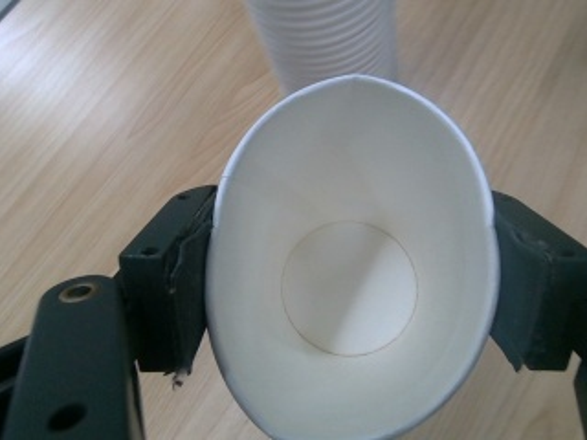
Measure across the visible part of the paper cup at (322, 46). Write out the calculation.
True span ≈ 6.9 cm
Edge pixels: (265, 46), (395, 46)
Span in pixels = 395 - 265 = 130 px
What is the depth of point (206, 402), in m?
0.202
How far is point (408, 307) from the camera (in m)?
0.121
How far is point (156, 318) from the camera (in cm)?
7.4
